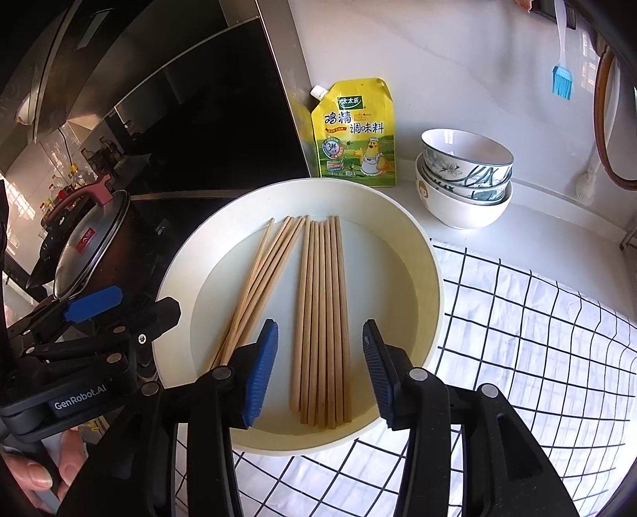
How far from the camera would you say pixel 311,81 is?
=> 287 mm
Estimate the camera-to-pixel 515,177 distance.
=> 281 mm
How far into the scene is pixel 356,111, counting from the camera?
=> 304 mm
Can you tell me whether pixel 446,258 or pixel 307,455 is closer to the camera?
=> pixel 307,455
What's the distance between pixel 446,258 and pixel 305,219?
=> 186 mm
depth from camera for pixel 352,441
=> 190 mm
